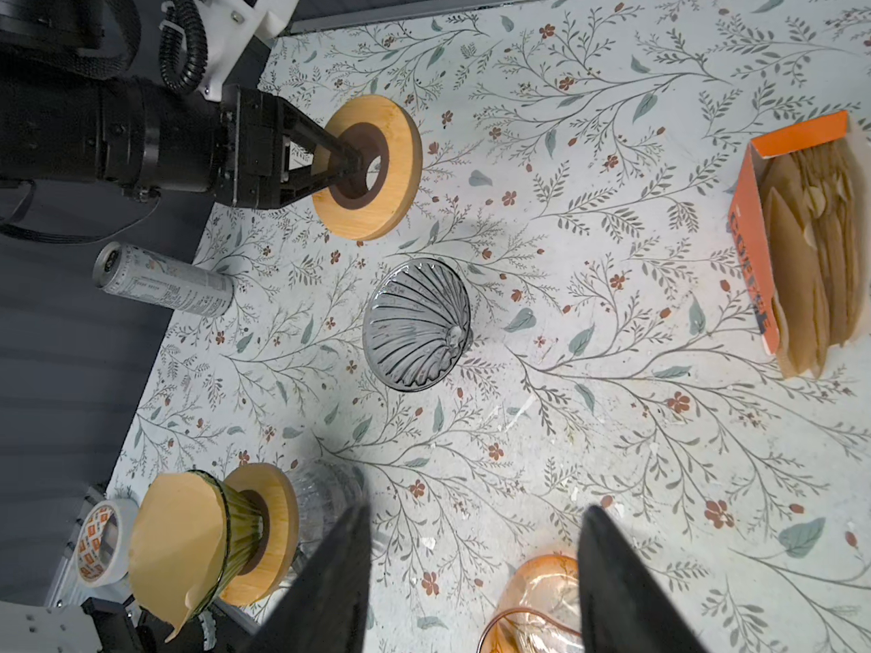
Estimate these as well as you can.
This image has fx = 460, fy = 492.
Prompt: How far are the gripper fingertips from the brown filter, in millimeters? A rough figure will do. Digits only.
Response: 343

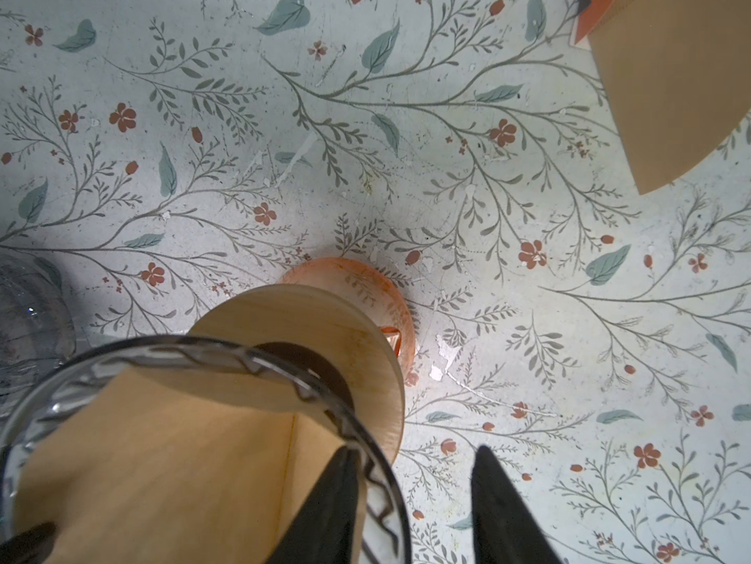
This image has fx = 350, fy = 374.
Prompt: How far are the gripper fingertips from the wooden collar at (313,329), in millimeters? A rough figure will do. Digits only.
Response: 65

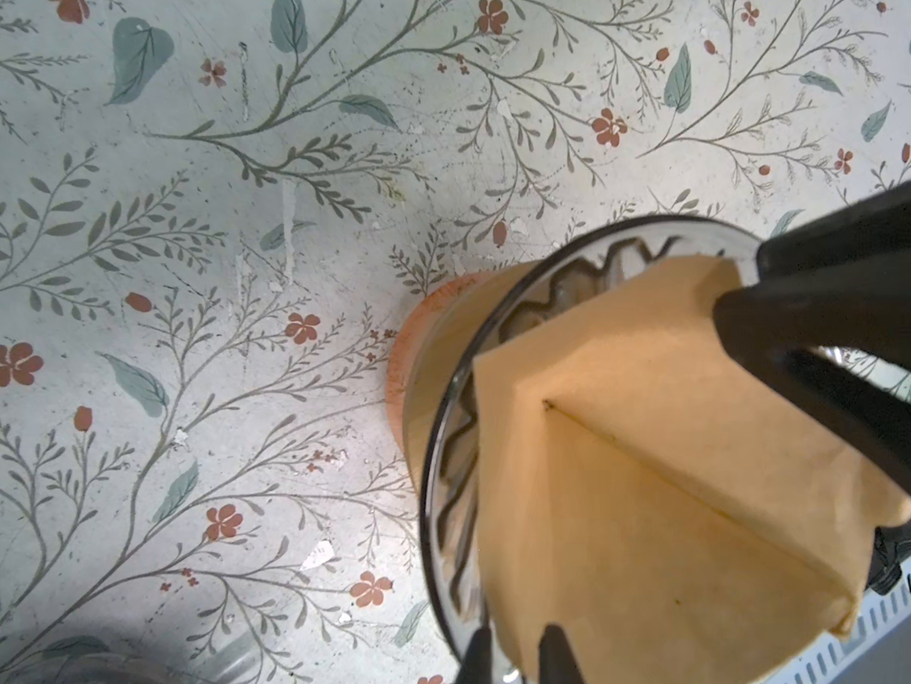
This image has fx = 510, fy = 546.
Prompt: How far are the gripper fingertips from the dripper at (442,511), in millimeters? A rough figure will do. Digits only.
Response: 29

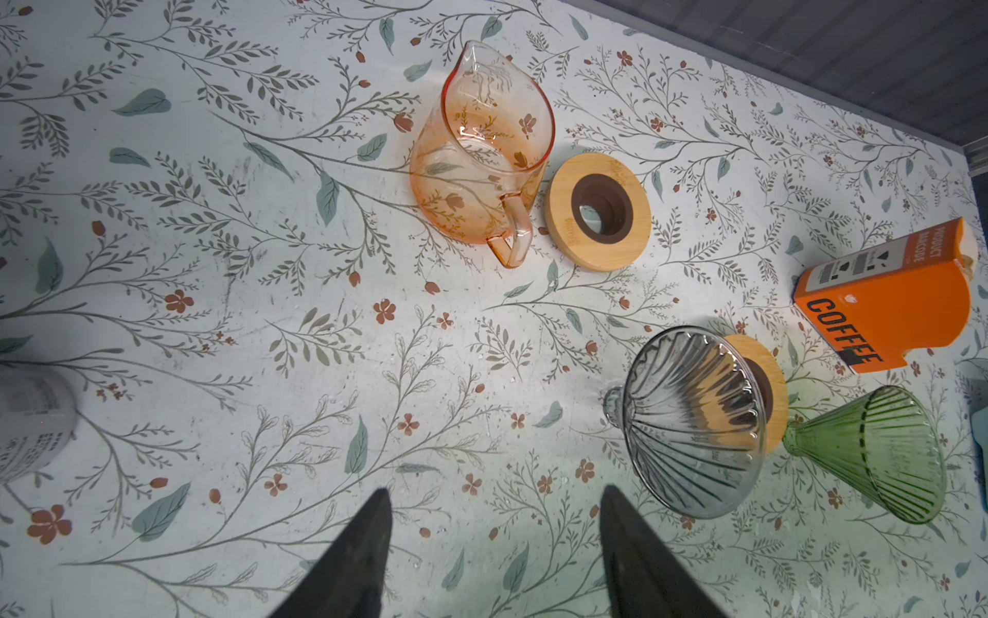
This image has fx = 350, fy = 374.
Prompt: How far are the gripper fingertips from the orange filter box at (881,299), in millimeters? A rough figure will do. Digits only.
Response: 429

